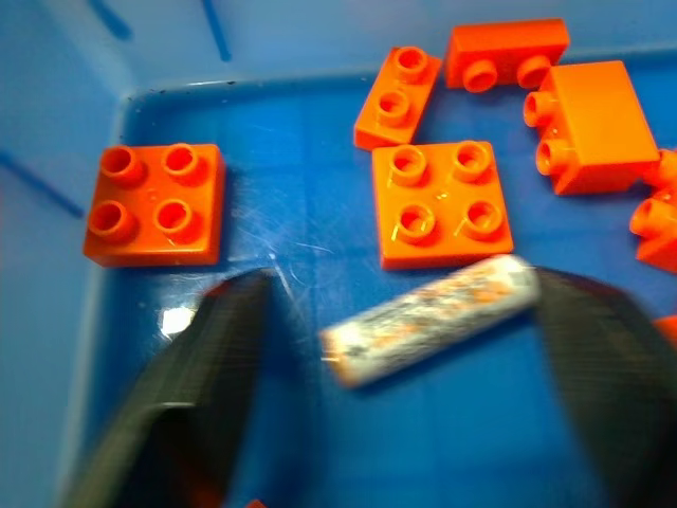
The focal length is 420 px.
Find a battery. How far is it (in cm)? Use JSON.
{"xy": [428, 319], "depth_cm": 9.5}
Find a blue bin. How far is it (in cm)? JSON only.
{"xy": [63, 319], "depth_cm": 9.8}
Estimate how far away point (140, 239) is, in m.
0.103
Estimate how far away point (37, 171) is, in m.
0.094
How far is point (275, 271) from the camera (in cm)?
11.1
